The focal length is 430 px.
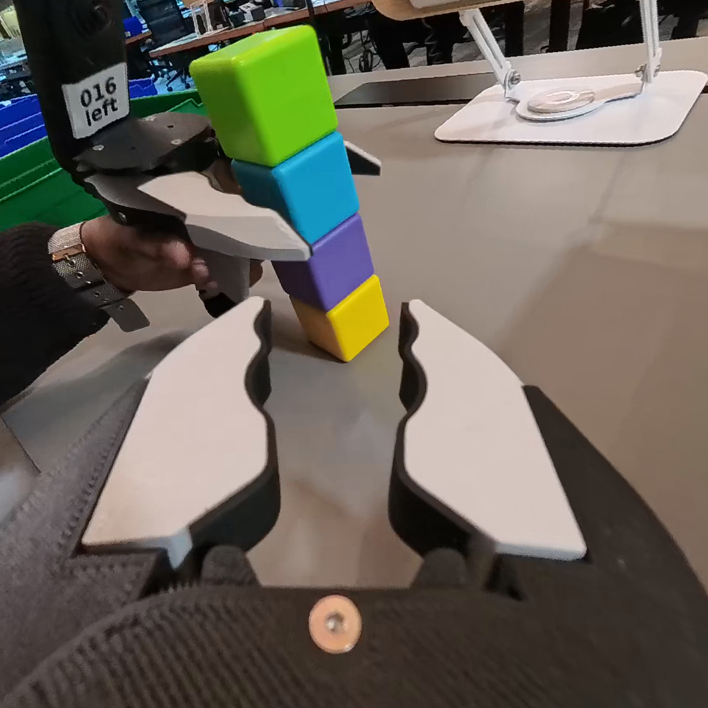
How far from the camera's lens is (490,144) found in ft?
1.423

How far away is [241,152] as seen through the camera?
0.181 meters

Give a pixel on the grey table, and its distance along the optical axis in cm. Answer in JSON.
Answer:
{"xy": [602, 258], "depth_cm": 27.8}

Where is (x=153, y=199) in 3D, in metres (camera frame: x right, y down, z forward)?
(-0.092, -0.071, 0.189)

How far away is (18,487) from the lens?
69.6 cm

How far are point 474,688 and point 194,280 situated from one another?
0.245 m

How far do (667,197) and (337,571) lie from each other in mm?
327

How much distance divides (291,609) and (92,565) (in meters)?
0.030

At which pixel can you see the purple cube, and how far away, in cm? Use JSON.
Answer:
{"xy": [333, 261], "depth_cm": 21.8}

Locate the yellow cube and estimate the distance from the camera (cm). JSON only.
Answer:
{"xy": [350, 316], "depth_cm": 24.5}

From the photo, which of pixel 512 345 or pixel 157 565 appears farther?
pixel 512 345

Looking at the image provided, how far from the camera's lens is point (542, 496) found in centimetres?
7.3

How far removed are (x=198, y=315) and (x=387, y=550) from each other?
239 mm

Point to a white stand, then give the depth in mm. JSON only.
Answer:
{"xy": [568, 109], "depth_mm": 420}

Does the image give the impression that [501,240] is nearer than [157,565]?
No

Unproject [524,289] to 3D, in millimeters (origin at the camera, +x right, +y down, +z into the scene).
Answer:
(108, -42, 274)

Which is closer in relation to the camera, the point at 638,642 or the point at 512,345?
the point at 638,642

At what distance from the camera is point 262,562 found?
0.640 ft

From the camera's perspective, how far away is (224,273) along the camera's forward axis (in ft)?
0.698

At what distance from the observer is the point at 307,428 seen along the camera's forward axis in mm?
239

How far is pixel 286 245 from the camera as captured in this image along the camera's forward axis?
17.7cm
